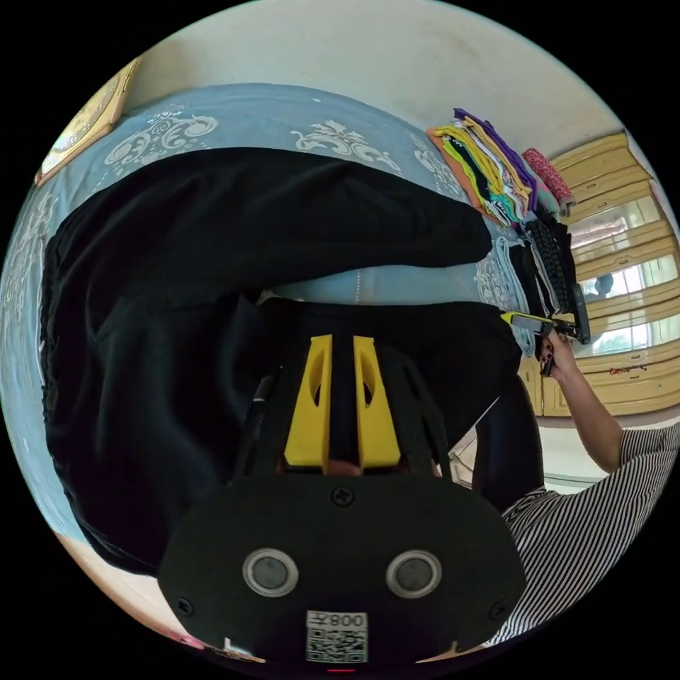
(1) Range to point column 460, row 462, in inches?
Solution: approximately 40.5 inches
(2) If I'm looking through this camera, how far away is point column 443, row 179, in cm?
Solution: approximately 43.3 centimetres
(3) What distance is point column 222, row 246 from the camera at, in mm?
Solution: approximately 172 millimetres
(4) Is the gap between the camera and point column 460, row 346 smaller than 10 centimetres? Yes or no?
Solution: no
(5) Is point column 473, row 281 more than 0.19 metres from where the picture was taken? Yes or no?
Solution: yes
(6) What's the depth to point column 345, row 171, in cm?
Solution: approximately 25.4 centimetres
